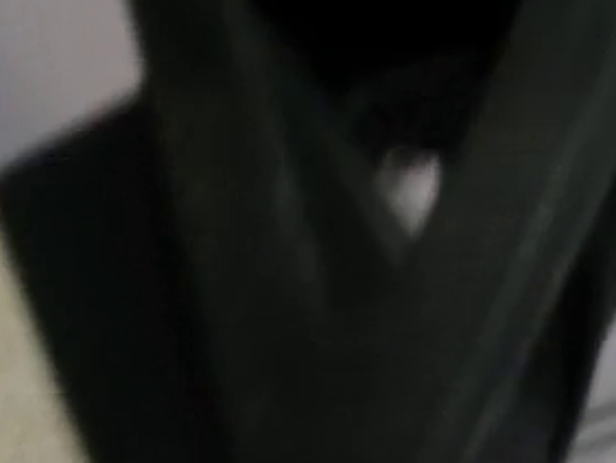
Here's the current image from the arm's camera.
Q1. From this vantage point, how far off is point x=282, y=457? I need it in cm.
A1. 7.9

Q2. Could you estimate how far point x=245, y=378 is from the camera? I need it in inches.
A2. 3.2

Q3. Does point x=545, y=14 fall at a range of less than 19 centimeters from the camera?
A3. yes

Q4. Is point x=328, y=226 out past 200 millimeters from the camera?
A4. no

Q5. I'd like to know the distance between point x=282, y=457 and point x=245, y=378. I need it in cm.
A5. 0.7

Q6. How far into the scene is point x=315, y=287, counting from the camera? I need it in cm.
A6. 8.3

